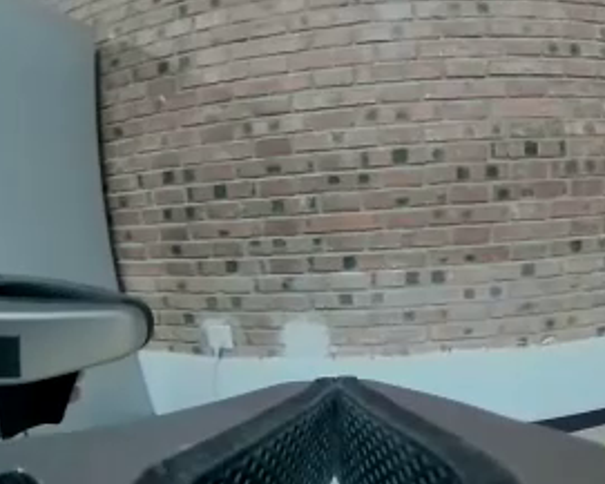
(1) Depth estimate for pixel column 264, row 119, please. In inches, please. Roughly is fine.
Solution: 37 in
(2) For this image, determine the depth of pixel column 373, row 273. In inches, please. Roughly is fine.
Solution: 38 in
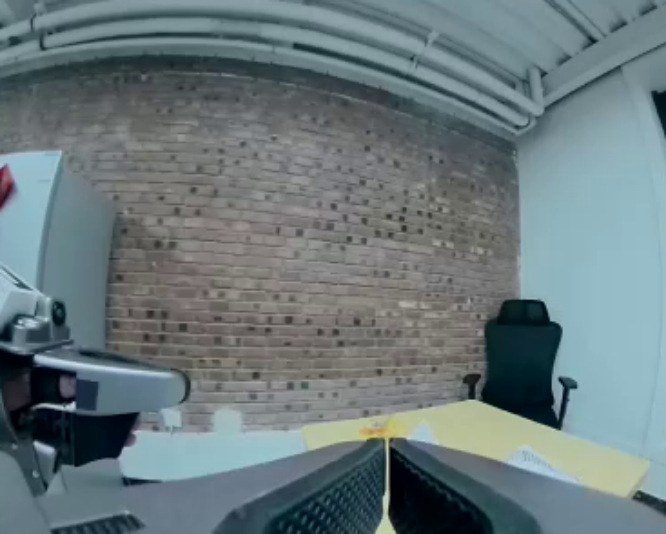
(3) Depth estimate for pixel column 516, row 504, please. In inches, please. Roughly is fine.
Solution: 2 in
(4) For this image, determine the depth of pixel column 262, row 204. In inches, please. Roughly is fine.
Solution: 59 in
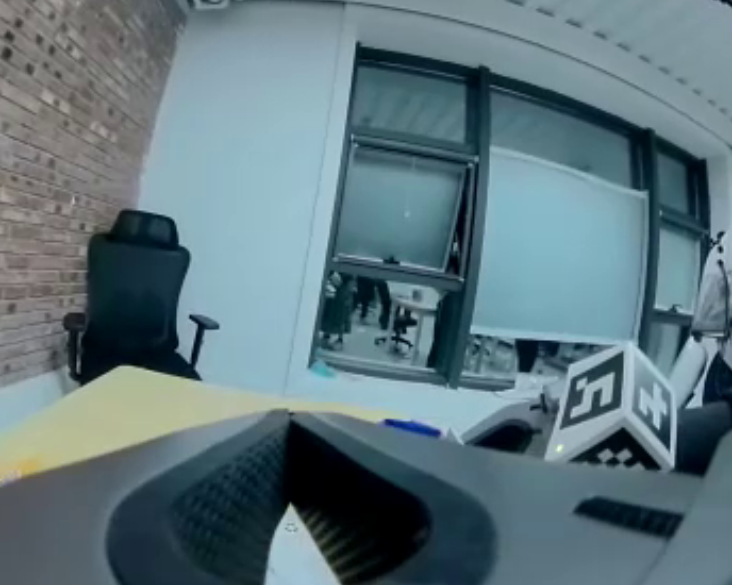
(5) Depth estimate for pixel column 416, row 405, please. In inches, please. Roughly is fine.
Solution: 78 in
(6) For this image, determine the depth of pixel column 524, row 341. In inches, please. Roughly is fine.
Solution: 93 in
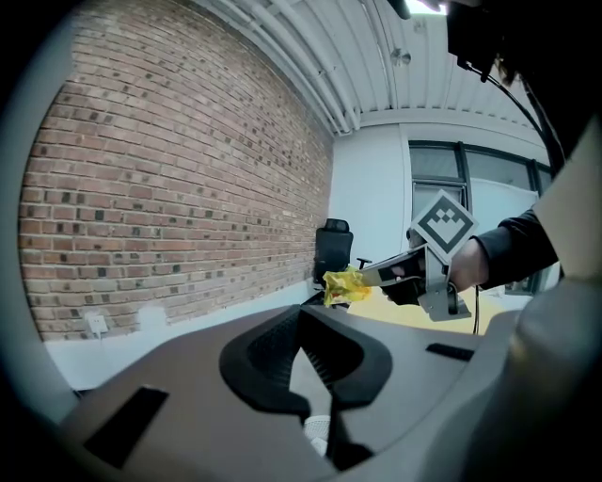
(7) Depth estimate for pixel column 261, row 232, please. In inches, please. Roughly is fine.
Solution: 42 in
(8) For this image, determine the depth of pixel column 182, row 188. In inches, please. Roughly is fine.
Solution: 23 in
